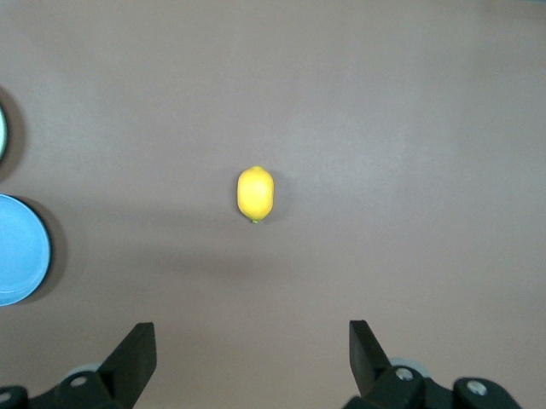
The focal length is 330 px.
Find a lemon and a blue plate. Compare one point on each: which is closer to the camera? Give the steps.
Lemon: pixel (254, 187), depth ≈ 51.0 cm
Blue plate: pixel (26, 247), depth ≈ 58.2 cm
Compare the depths: 51.0 < 58.2
Closer to the camera: lemon
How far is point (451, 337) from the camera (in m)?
0.570
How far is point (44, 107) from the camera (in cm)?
56.8
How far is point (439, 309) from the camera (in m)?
0.567
